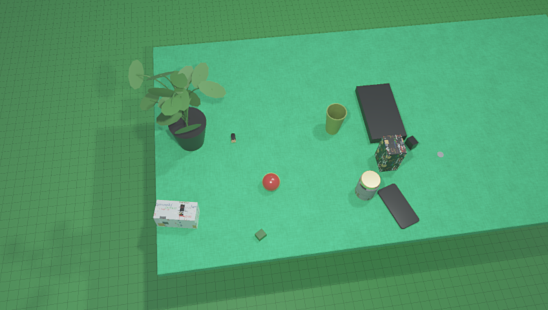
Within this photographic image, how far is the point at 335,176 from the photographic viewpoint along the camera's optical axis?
1.54 m

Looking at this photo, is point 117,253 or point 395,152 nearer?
point 395,152

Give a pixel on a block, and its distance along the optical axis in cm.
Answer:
(411, 143), 157.9 cm

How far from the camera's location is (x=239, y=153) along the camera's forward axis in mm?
1575

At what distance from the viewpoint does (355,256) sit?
2.12 m

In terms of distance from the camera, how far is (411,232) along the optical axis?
145.2 centimetres

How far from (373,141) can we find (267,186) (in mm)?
427

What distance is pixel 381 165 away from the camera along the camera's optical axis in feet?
5.01

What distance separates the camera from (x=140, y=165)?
2.31 m

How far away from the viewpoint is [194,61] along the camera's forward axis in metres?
1.77

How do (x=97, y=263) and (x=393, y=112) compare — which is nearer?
(x=393, y=112)

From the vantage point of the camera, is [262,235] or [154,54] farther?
[154,54]

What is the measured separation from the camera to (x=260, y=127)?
1.63 m

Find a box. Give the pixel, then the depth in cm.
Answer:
(176, 214), 137.9 cm

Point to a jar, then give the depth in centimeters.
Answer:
[368, 185], 141.9 centimeters

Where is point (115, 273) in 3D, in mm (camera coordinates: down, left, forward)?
(539, 722, 2038)

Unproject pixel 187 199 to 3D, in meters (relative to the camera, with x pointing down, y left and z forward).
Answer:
(0.146, 0.287, 1.482)

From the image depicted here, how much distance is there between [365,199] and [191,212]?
569mm

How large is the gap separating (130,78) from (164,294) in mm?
1115

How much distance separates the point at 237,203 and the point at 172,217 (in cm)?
22.0
